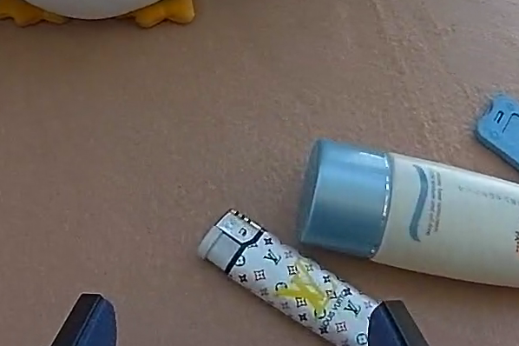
<question>Which way should I slide the crop box to centre the grey cap at pixel (347,189), right or left?</question>
<answer>right</answer>
<question>In the camera's image, would moving the patterned tube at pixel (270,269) straight to the left head it toward the white sunscreen bottle at pixel (395,209)?</question>
<answer>no</answer>
<question>In top-left-origin pixel coordinates, would checking whether the y of the grey cap at pixel (347,189) is below the y of the patterned tube numerically return true?</question>
<answer>yes</answer>
<question>Suppose a half-photo thumbnail must include the grey cap at pixel (347,189). Which half, right or left, should it show?</question>
<answer>right</answer>
<question>Taking horizontal pixel position as a number rising toward the right, does the patterned tube score lower than the white sunscreen bottle at pixel (395,209)?</question>
<answer>yes</answer>
